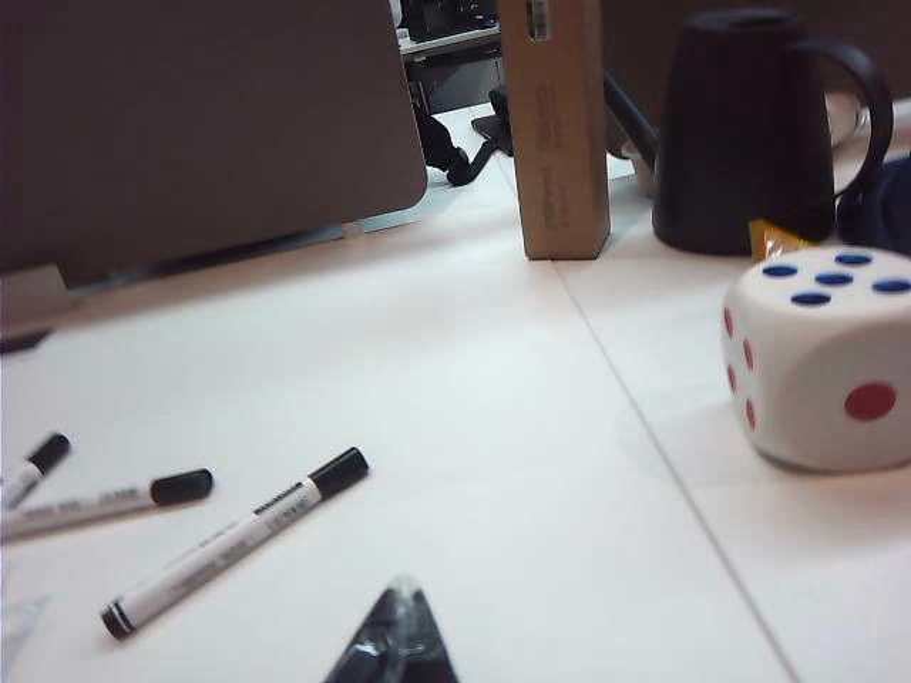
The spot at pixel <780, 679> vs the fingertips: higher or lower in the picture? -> Lower
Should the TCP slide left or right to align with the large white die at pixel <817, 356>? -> Right
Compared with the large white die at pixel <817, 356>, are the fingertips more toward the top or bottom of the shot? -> Bottom
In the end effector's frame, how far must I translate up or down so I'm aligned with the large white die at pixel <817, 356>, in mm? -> Down by 67mm
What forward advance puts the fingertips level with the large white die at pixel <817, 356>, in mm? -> Approx. 170mm
